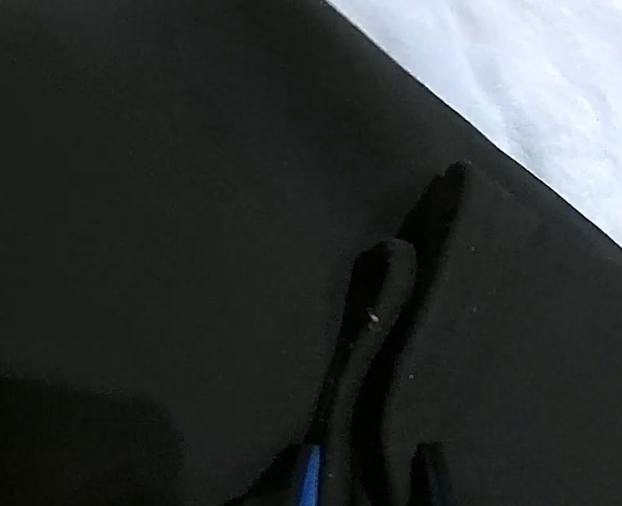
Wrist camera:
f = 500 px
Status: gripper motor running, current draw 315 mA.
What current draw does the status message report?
The reported current draw is 315 mA.

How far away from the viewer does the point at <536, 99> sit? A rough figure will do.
The camera is separated from the point at <536, 99> by 24 centimetres.

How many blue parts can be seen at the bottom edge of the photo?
Just one

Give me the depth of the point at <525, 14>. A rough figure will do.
In camera coordinates, the point at <525, 14> has a depth of 29 centimetres.

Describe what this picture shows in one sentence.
A close-up of dark, nearly black fabric with raised folds near the gripper's tips, next to a white surface in the upper right corner.

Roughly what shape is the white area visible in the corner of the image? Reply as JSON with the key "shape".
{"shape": "triangle"}

